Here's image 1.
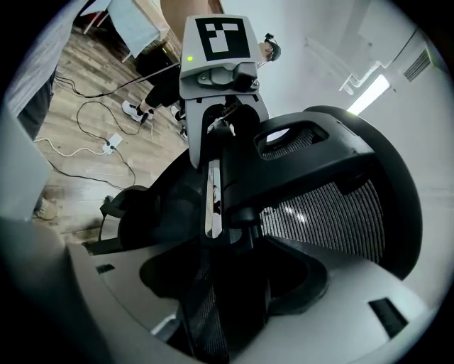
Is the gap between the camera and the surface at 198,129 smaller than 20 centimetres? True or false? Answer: true
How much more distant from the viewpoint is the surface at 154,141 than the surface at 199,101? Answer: 167.4 centimetres
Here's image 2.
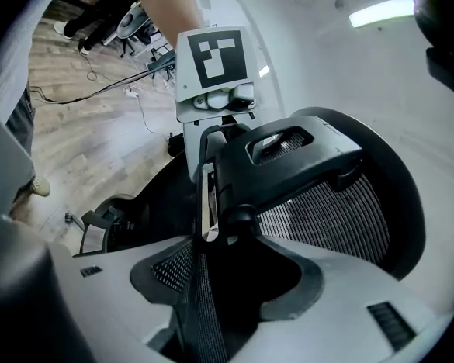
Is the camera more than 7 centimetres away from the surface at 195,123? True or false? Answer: true
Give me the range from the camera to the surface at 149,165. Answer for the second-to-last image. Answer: 157.3 centimetres
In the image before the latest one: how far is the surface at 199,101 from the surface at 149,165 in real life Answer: 195.7 centimetres
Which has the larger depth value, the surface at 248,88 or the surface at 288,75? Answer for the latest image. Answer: the surface at 288,75
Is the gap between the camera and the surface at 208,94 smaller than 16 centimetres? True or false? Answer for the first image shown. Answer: true
